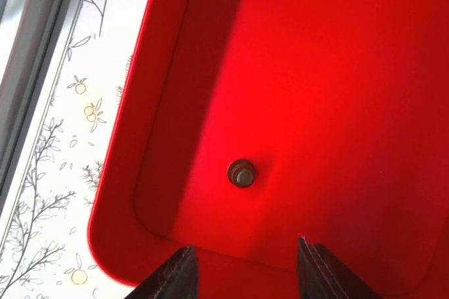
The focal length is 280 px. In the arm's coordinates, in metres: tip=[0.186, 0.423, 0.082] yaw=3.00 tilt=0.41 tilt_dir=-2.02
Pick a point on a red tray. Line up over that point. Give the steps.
Red tray: pixel (332, 89)
Where the gripper would land: (240, 214)
Gap right in the picture ≈ 0.053 m
Gap up in the picture ≈ 0.070 m
Picture right, in the arm's axes = (cos(yaw), sin(yaw)) = (cos(3.00), sin(3.00)) = (-0.990, 0.141)
Picture up, in the arm's axes = (-sin(yaw), cos(yaw)) = (-0.141, -0.990)
Move = gap right × picture right + gap up × picture up = 0.053 × (-0.990, 0.141) + 0.070 × (-0.141, -0.990) = (-0.062, -0.062) m
Target = tip + move = (0.186, 0.423) + (-0.062, -0.062) = (0.124, 0.361) m
Distance to move = √((-0.062)² + (-0.062)²) = 0.088 m
Lined up before moving (within 0.02 m)? 0.088 ≥ 0.02, so no
